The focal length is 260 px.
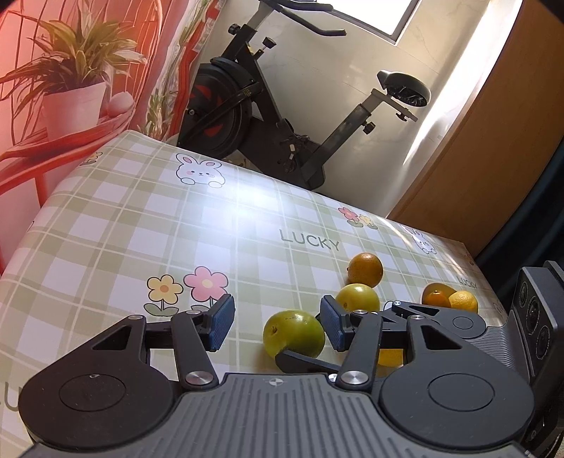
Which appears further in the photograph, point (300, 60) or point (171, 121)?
point (300, 60)

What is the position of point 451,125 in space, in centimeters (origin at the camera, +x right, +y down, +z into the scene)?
(49.3, -31.5, 56.8)

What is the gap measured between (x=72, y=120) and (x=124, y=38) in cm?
18.0

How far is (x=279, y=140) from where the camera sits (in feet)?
3.385

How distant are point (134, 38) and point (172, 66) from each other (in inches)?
13.03

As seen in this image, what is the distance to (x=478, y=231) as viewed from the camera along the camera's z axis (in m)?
0.625

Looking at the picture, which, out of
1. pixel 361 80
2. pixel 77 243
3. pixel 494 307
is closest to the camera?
pixel 77 243

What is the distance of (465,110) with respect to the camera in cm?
50.2

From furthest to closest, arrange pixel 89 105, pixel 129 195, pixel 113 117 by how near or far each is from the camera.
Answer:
pixel 113 117 > pixel 89 105 > pixel 129 195

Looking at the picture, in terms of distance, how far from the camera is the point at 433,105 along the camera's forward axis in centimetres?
86.1

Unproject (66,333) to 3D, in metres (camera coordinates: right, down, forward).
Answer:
(-0.151, 0.069, 0.136)

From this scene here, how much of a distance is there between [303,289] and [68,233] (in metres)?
0.245

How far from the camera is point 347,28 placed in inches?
35.53

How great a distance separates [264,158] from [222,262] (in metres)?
0.940

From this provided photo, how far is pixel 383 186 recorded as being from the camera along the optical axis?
1.102m

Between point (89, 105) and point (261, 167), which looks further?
point (261, 167)

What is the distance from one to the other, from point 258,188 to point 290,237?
101mm

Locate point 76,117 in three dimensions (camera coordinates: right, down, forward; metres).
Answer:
(-0.338, -0.205, 0.316)

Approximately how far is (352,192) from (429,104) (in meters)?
0.650

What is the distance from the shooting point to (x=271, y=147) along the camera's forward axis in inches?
42.34

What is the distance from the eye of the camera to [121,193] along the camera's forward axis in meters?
0.259

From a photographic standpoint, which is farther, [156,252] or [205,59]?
[205,59]

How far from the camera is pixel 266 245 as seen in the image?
0.299 metres
